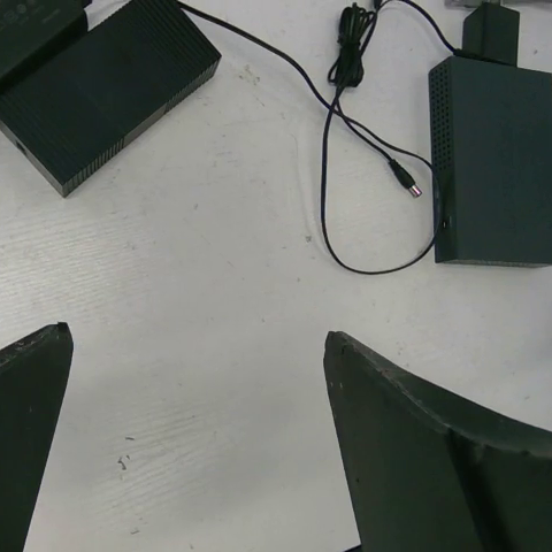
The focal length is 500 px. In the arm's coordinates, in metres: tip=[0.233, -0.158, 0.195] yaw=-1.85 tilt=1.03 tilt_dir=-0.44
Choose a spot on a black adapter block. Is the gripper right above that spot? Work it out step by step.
Black adapter block: pixel (77, 109)
Going straight down, the gripper lands at: (133, 340)
Offset right in the image ≈ -0.041 m
Offset up in the image ≈ 0.141 m
Image right, in the arm's axes = (cos(yaw), sin(yaw)) = (cos(-1.85), sin(-1.85)) = (-0.276, -0.961)
Image up, in the arm's axes = (-sin(yaw), cos(yaw)) = (0.961, -0.276)
Move = offset right × image right + offset up × image up = -0.041 × (-0.276, -0.961) + 0.141 × (0.961, -0.276) = (0.147, 0.000) m
New position = tip + move = (0.233, -0.158) + (0.147, 0.000) = (0.380, -0.158) m
Length of the move = √(0.147² + 0.000²) = 0.147 m
Lined up (within 0.02 m)? 0.147 ≥ 0.02, so no
